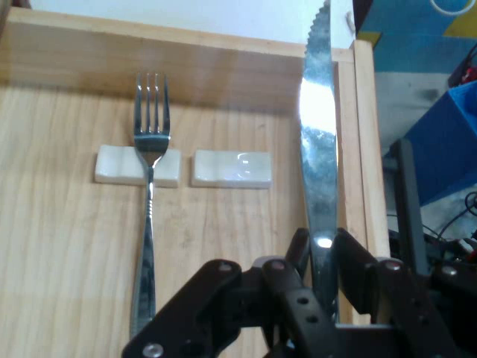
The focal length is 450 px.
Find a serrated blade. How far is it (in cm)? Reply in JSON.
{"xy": [317, 89], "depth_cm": 18.3}
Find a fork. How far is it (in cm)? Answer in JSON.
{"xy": [151, 142], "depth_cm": 41.1}
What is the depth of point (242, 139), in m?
0.46
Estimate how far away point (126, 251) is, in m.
0.39
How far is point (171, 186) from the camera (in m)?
0.42
